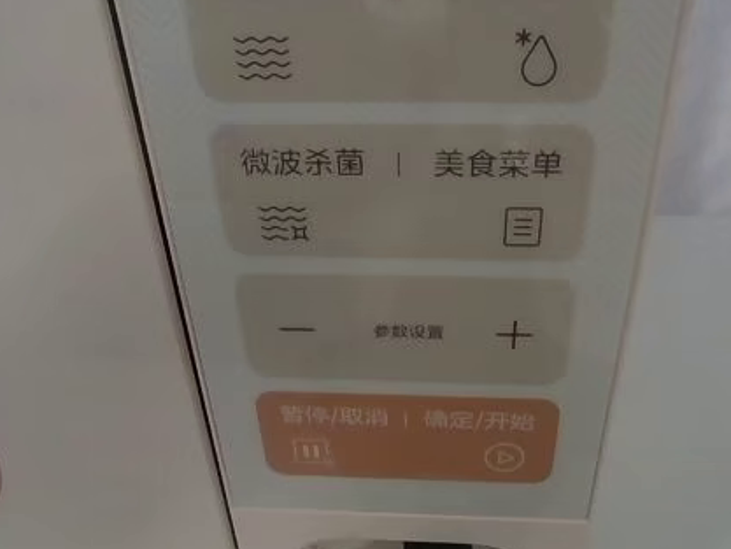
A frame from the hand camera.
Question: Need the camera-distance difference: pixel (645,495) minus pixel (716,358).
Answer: around -5.9 cm

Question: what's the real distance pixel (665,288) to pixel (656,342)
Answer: around 4.7 cm

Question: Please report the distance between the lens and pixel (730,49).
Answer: around 41.7 cm

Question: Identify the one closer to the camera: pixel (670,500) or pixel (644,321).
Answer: pixel (670,500)

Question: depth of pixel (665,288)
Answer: around 33.2 cm

